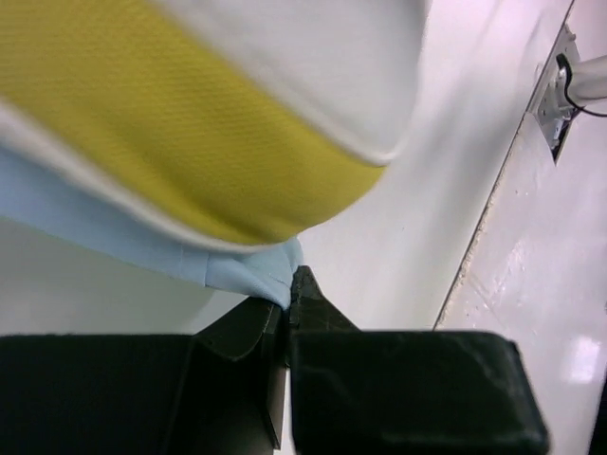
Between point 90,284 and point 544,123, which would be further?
point 544,123

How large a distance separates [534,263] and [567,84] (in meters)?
0.28

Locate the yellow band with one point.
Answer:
(172, 123)

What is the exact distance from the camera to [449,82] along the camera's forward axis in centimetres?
41.1

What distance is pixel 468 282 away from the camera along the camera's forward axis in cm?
45.0

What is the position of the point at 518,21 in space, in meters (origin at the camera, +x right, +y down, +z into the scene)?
(0.289, -0.288, 0.499)

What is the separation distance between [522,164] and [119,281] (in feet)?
1.74

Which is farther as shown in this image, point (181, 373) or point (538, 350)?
point (538, 350)

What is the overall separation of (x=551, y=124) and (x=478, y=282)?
30.5 cm

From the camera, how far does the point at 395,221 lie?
368mm

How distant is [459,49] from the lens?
0.42 meters

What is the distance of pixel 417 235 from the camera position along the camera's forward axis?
0.39 metres

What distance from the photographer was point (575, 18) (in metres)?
0.60

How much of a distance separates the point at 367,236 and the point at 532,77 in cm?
40.1

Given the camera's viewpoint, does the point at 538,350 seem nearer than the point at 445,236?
No

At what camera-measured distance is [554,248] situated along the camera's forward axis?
60.6cm

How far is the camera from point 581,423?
729 millimetres

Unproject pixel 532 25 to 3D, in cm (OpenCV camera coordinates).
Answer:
(32.4, -29.7, 52.4)
